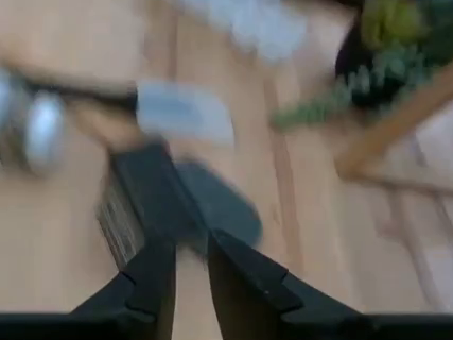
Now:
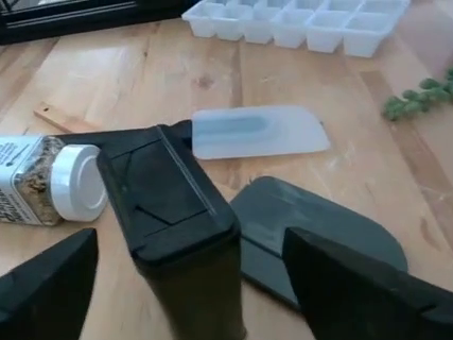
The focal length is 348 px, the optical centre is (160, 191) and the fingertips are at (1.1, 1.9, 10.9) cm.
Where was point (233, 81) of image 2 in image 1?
[169, 52]
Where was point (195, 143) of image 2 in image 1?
[140, 114]
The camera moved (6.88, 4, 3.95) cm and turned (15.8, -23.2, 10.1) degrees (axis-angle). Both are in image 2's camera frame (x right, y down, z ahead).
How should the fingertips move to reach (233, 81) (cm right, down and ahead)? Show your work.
In image 1: (169, 52)
Lens distortion: small
With the camera's turn undone = (169, 52) rotated by (-15.8, 23.2, -10.1) degrees = (296, 136)
Shift in x = 296 - 233 = 63 px
Pixels from centre = 296 - 160 = 136 px
Depth = (focal length * move right - pixels from centre * move ahead) / shift = (348 * 6.88 - 136 * 3.95) / 63 = (2394.24 - 537.2) / 63 = 1857.04 / 63 = 29.5 cm
Right of the camera = (x - centre x) * depth / focal length = (233 - 160) * 29.5 / 348 = 6.2 cm
Down from the camera = (y - centre y) * depth / focal length = (81 - 191) * 29.5 / 348 = -9.3 cm
From the fingertips = (right, down, depth) - fingertips = (6.2, -9.3, 29.5) - (1.1, 1.9, 10.9) = (5.1, -11.2, 18.6) cm
Is that point where the fingertips would close? no
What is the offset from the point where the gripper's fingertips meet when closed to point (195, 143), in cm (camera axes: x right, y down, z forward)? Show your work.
In image 1: (140, 114)
Lens distortion: small
With the camera's turn undone = (140, 114) rotated by (-15.8, 23.2, -10.1) degrees = (280, 202)
Shift in x = 280 - 195 = 85 px
Pixels from centre = 280 - 160 = 120 px
Depth = (focal length * move right - pixels from centre * move ahead) / shift = (348 * 6.88 - 120 * 3.95) / 85 = (2394.24 - 474) / 85 = 1920.24 / 85 = 22.6 cm
Right of the camera = (x - centre x) * depth / focal length = (195 - 160) * 22.6 / 348 = 2.3 cm
Down from the camera = (y - centre y) * depth / focal length = (143 - 191) * 22.6 / 348 = -3.1 cm
From the fingertips = (right, down, depth) - fingertips = (2.3, -3.1, 22.6) - (1.1, 1.9, 10.9) = (1.2, -5.0, 11.7) cm
Is that point where the fingertips would close? no
